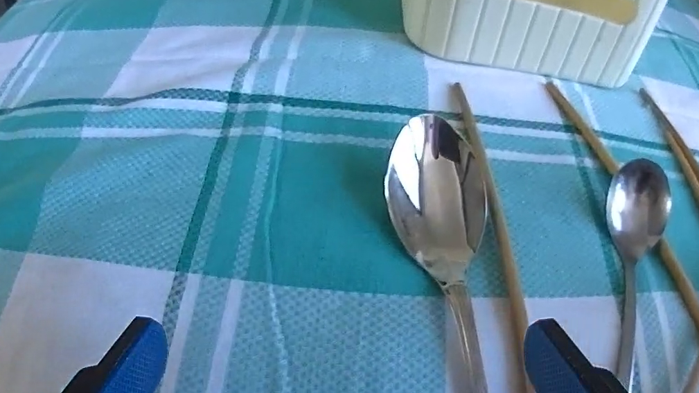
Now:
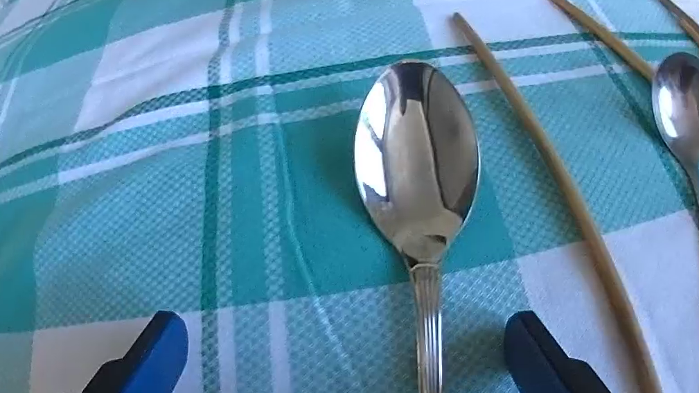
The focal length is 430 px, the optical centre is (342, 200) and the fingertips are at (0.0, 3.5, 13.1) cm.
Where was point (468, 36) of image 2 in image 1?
[461, 105]
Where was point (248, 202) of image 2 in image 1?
[237, 195]
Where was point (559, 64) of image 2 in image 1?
[534, 147]
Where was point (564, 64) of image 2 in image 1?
[539, 148]
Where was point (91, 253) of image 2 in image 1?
[95, 202]
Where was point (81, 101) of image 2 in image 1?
[117, 71]
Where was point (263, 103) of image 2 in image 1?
[272, 119]
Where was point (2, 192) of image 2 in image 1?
[27, 128]
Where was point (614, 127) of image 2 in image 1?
[566, 212]
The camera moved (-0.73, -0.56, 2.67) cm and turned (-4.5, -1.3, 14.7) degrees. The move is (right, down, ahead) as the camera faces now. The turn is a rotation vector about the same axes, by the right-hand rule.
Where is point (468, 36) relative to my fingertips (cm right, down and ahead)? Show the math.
In image 1: (461, 105)
Lens distortion: too large to triangulate
Estimated depth ≈ 17.4 cm
Right of the camera ≈ 5.6 cm
Down from the camera ≈ -7.3 cm
From the fingertips = (right, down, depth) − fingertips = (5.6, -7.3, 17.4) − (0.0, 3.5, 13.1) = (5.6, -10.8, 4.3) cm
Would the fingertips close on that exact spot? no
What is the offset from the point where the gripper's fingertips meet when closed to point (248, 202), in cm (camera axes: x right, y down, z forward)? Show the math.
In image 1: (237, 195)
Lens distortion: small
Without the rotation = (237, 195) rotated by (4.5, 1.3, -14.7) degrees = (245, 187)
Disparity in y = 187 − 202 = -15 px
Pixels from centre = 187 − 200 = -13 px
Depth = (focal length × move down − pixels from centre × move ahead) / disparity = (430 × (-0.56) − (-13) × 2.67) / (-15) = (-240.8 − (-34.71)) / (-15) = -206.09 / (-15) = 13.7 cm
Right of the camera = (x − centre x) × depth / focal length = (248 − 342) × 13.7 / 430 = -3.0 cm
Down from the camera = (y − centre y) × depth / focal length = (202 − 200) × 13.7 / 430 = 0.1 cm
From the fingertips = (right, down, depth) − fingertips = (-3.0, 0.1, 13.7) − (0.0, 3.5, 13.1) = (-3.0, -3.4, 0.6) cm
Would the fingertips close on that exact spot? no
